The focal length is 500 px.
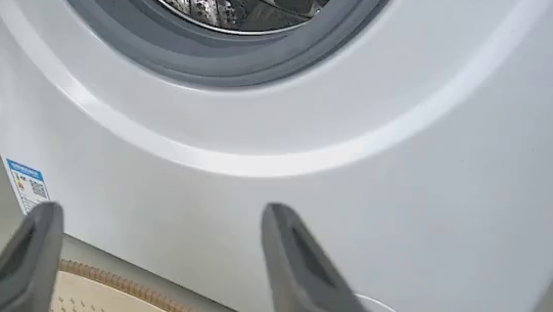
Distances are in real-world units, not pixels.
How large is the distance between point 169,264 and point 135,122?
191mm

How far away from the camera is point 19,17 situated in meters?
0.485

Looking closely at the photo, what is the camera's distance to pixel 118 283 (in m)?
0.458

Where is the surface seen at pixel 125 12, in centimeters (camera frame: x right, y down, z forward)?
(-14.0, -13.5, 46.0)

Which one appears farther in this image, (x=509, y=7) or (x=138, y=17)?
(x=138, y=17)

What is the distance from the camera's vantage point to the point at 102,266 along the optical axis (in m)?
0.659

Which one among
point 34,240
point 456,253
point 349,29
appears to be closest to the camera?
point 34,240

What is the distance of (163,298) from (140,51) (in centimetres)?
22.9

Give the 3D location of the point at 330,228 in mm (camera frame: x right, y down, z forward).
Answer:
(44, 62, 455)

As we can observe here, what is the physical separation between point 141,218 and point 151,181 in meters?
0.071

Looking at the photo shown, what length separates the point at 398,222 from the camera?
16.71 inches

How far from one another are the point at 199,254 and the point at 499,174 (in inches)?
12.11

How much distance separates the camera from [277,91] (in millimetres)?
423

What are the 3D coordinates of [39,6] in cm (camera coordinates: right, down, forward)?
(-23.5, -15.3, 47.5)

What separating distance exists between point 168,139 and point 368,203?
0.198 m

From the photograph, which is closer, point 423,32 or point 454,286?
point 423,32

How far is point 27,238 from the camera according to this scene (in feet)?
0.295

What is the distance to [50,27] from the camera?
1.580ft

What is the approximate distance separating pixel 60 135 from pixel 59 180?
0.079m

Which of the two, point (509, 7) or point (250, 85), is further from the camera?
point (250, 85)

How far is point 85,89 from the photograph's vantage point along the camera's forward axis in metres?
0.506

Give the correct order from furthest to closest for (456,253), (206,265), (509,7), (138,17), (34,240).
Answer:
(206,265) > (138,17) > (456,253) > (509,7) > (34,240)

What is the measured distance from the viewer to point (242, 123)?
0.452 metres
